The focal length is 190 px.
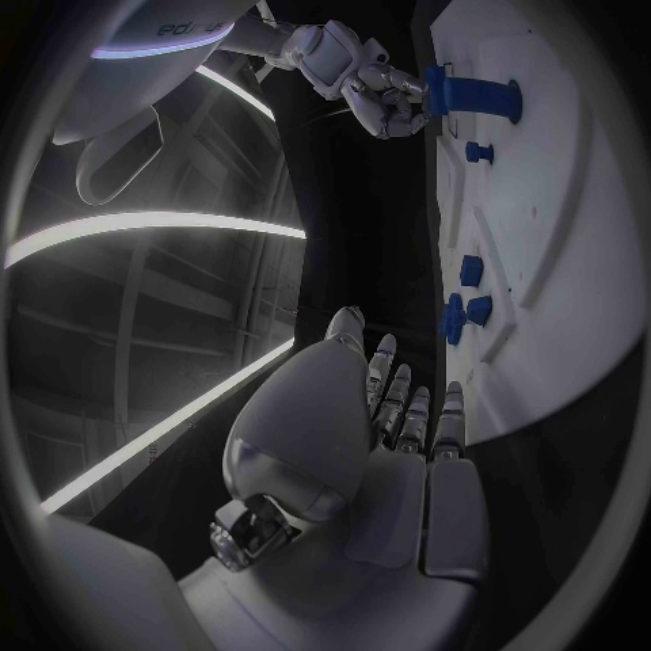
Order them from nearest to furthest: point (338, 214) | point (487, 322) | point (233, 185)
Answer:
point (487, 322) → point (338, 214) → point (233, 185)

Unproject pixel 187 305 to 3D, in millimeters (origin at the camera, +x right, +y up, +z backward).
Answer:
(-1565, 186, -1697)

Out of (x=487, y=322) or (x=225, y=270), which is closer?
(x=487, y=322)

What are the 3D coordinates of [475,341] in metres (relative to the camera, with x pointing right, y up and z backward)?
(0.139, -0.011, -0.139)

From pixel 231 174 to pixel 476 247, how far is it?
272.4cm

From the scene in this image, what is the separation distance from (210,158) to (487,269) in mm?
2650

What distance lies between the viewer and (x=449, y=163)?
0.163 m

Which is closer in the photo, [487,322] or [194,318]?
[487,322]

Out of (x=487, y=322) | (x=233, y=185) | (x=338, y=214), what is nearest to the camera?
(x=487, y=322)

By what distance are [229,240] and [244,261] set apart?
321 mm

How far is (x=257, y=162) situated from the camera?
7.083ft

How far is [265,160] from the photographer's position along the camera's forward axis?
2264 millimetres

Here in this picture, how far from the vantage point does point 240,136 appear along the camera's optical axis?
1.809 meters

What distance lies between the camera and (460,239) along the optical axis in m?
0.188

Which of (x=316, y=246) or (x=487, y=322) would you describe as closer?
(x=487, y=322)

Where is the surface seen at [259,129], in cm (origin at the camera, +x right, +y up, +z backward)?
(-101.4, 236.3, -202.0)

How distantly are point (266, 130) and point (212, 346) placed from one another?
268.1 cm

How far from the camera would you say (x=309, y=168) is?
123.2cm

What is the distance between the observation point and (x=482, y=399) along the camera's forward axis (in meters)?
0.113

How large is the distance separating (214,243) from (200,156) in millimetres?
890

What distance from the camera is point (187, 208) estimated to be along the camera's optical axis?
5.002 ft

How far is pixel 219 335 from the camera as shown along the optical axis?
212.5 cm

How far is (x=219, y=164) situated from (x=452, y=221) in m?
2.609
